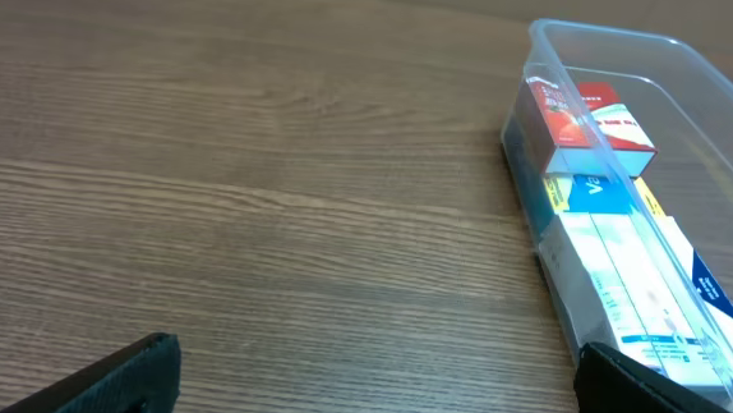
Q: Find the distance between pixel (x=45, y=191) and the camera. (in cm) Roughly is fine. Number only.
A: 27
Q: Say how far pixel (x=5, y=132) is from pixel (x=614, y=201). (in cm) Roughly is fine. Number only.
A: 43
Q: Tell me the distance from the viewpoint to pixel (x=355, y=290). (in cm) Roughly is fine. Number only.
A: 25
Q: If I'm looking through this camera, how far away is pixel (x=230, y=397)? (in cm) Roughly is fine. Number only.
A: 20
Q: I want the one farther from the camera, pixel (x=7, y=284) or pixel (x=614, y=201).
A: pixel (x=614, y=201)
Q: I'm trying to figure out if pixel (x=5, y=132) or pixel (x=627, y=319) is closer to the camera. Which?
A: pixel (x=627, y=319)
